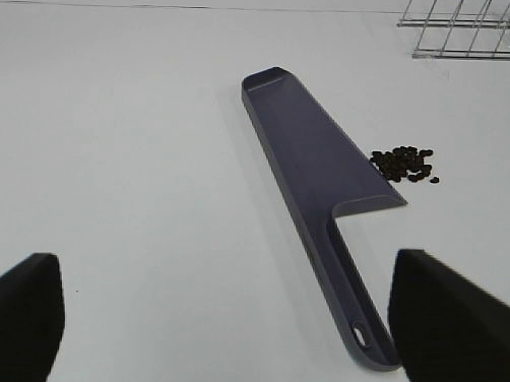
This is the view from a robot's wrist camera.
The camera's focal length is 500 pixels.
Query: How far back from the lens is the dustpan handle at [354, 315]?
Result: The camera is 38.0 cm from the dustpan handle at [354, 315].
Query: I need the length of the dustpan handle at [354, 315].
Result: 11.5 cm.
